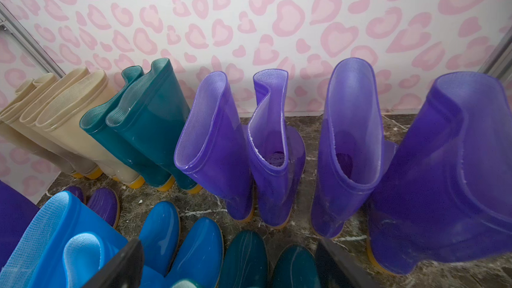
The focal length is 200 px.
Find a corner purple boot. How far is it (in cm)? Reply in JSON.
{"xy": [286, 164], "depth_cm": 19.6}
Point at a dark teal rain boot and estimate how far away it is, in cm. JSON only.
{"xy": [149, 117], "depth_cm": 34.2}
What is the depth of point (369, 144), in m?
0.190
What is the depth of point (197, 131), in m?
0.251
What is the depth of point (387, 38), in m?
0.429
